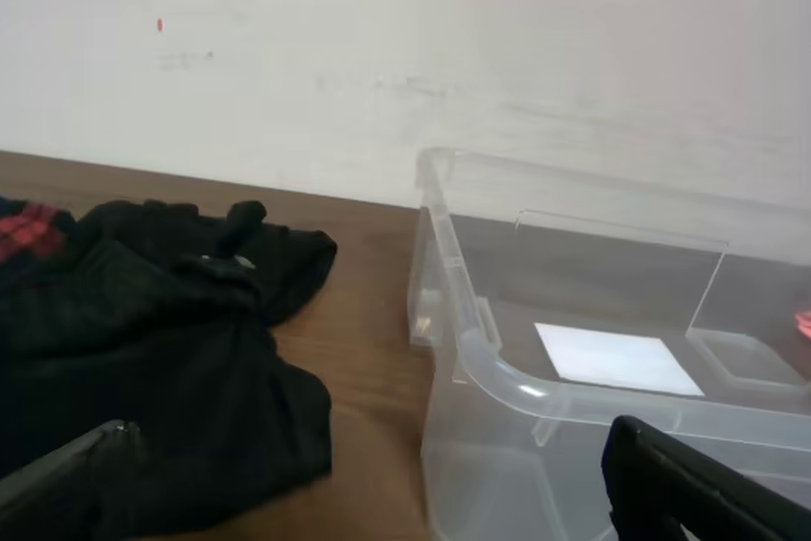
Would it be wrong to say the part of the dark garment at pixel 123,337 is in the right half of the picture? Yes
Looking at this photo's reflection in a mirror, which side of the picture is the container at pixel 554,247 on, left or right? Left
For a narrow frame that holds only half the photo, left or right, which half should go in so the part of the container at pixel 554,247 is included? Right
